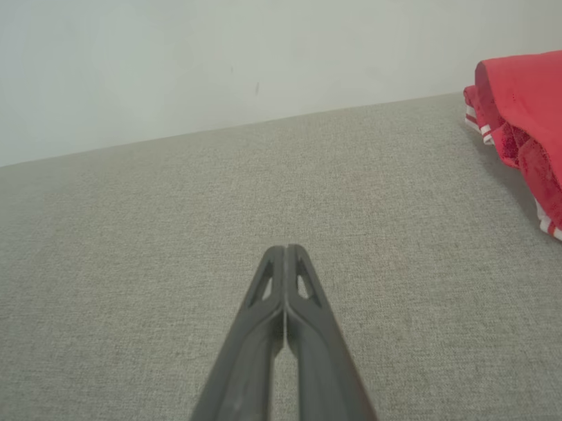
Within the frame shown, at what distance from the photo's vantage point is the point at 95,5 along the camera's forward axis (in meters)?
0.53

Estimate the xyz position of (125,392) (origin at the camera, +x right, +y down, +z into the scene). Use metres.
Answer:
(-0.081, 0.095, 0.169)

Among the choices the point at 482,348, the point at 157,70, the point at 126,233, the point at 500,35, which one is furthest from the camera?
the point at 157,70

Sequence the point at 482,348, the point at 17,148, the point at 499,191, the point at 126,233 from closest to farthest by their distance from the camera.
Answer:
the point at 482,348 → the point at 499,191 → the point at 126,233 → the point at 17,148

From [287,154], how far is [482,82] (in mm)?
166

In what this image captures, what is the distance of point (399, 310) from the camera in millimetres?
172

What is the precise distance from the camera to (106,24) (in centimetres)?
54.0

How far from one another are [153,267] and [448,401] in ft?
0.63

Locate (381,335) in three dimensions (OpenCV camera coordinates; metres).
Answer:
(0.051, 0.063, 0.163)

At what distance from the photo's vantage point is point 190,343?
182 mm

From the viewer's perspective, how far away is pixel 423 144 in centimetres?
29.2

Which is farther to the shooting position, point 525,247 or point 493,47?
point 493,47

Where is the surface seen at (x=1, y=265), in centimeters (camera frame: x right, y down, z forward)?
(-22.6, 4.4, 27.5)

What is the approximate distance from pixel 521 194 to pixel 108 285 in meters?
0.28

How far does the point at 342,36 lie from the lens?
51.8cm

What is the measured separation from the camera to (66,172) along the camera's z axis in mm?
405

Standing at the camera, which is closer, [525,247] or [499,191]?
[525,247]

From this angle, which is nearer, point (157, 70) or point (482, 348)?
point (482, 348)

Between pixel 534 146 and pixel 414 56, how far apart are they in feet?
1.24

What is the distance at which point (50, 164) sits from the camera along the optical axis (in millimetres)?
444

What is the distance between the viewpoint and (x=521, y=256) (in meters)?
0.18

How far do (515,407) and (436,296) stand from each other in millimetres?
60

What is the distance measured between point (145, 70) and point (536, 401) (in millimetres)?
628
